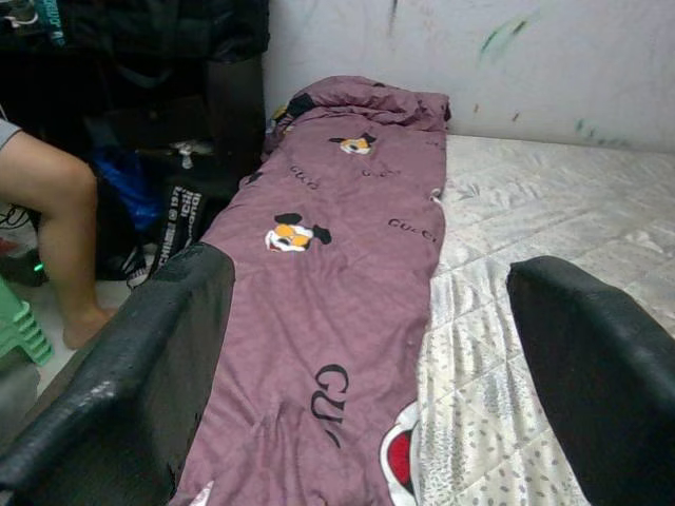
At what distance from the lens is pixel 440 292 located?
2.213ft

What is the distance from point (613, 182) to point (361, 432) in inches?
36.59

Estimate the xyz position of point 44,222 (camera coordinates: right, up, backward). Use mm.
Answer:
(-604, 57, -885)

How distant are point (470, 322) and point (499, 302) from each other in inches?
2.85

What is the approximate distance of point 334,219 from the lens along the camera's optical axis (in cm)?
80.8

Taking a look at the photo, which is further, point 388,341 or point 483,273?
point 483,273

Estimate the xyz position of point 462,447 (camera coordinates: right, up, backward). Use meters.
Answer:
(0.134, -0.211, -0.459)

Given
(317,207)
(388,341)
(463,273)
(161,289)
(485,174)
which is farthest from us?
(485,174)

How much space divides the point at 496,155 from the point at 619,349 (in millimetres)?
1185

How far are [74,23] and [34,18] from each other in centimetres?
14.6

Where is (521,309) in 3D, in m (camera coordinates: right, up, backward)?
(0.042, -0.014, -0.099)

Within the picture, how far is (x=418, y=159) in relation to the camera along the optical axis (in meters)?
1.05

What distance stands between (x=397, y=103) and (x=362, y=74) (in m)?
0.16

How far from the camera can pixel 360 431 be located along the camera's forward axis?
434 mm

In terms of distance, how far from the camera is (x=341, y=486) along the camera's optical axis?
0.38 meters

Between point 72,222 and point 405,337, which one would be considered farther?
point 72,222

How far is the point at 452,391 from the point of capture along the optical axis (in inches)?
20.43

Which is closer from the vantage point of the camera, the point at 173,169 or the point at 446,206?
the point at 446,206

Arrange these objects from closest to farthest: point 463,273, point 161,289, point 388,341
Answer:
point 161,289 < point 388,341 < point 463,273

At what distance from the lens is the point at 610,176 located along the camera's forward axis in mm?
1054

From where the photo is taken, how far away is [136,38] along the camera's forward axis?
916mm

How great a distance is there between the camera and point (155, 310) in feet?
0.23

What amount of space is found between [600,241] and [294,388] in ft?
2.15
